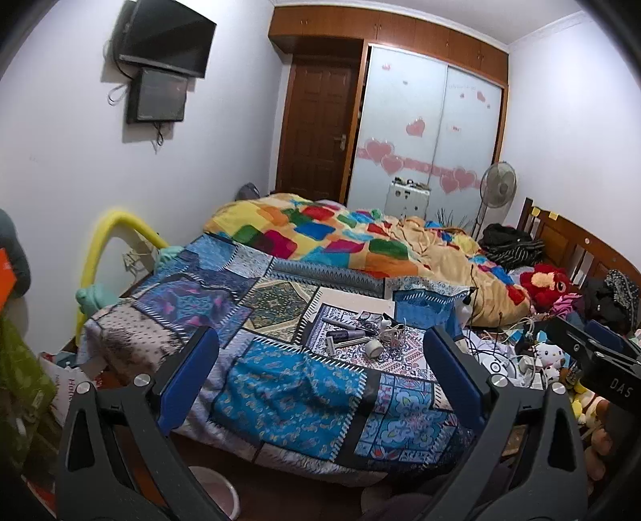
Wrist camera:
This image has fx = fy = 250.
Which of point column 313, row 338 and point column 480, row 303 is the camera farther from? point column 480, row 303
What's the range from the camera to point column 498, row 309? 727 millimeters
Point column 444, row 67 is how far from the camera? 1661 millimeters
Compare the depth of point column 442, row 323 and point column 346, row 66; which is closer to the camera? point column 442, row 323
What distance is point column 444, row 314 from the camera at? 693 millimeters
